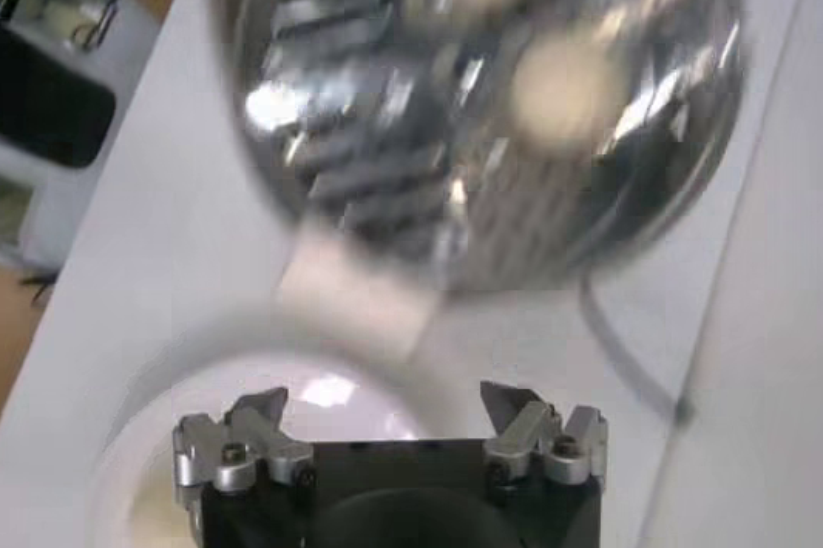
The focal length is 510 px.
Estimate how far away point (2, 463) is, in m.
0.428
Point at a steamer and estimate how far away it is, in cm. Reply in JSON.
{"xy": [494, 135], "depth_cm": 32.7}
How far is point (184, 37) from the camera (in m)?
0.464
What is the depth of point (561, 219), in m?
0.309
